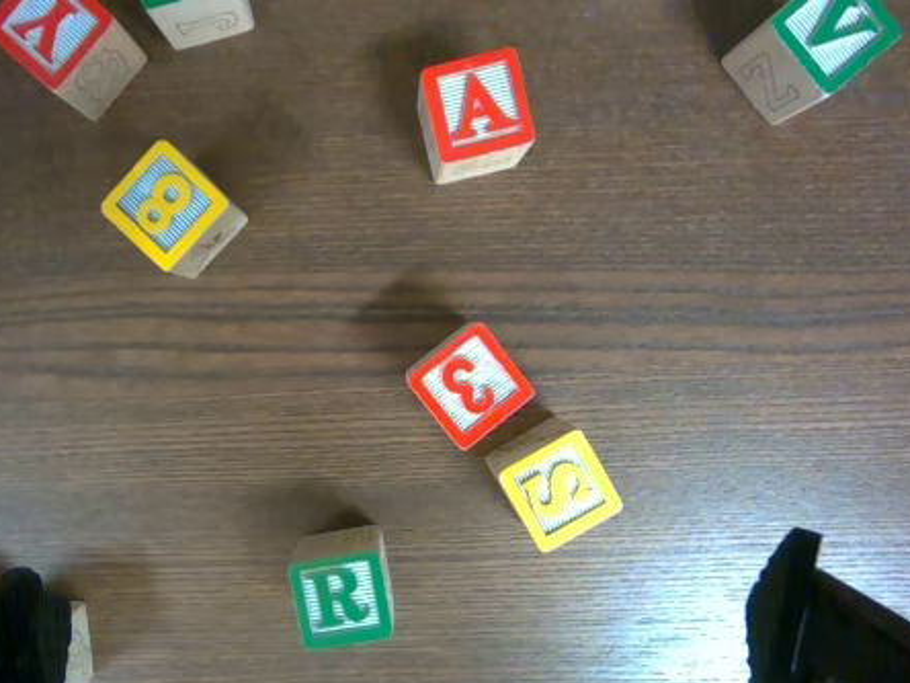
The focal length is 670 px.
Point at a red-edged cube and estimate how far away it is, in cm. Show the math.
Location: (472, 388)
Edges: (439, 345), (498, 421)
Apparent size = √((498 - 439)² + (421 - 345)²) = 96 px
Physical size ≈ 3.1 cm
Depth = focal length × physical size / apparent size = 670 × 3.1 / 96 = 21.6 cm
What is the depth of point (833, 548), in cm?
24.3
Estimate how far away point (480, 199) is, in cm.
23.7
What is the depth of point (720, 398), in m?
0.240
